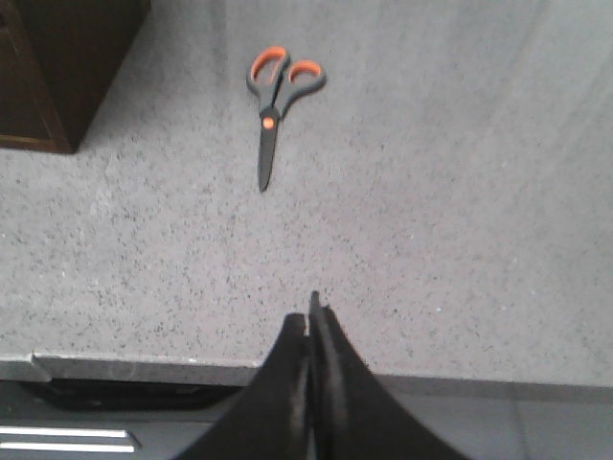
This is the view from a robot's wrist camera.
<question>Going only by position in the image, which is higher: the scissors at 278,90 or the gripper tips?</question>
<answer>the scissors at 278,90</answer>
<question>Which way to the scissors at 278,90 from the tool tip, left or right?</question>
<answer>left</answer>
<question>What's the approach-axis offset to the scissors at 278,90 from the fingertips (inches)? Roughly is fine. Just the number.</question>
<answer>15</answer>
